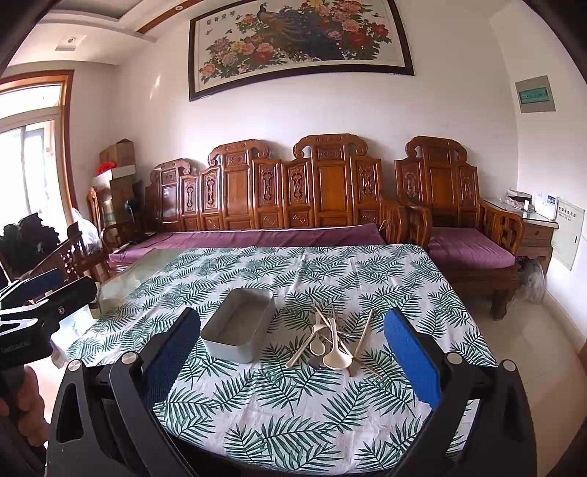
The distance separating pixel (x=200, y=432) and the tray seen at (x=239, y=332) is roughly 0.271 metres.
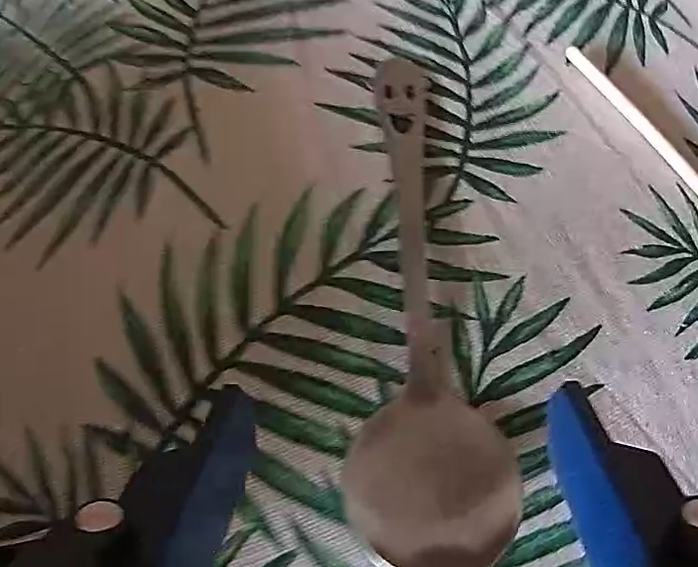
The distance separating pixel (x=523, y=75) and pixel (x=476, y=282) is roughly 0.083 metres.
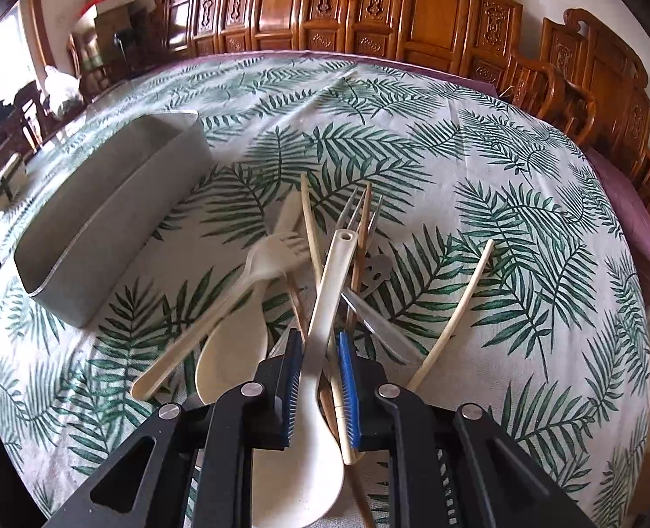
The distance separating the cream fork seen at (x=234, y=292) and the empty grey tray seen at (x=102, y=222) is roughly 0.109 metres.
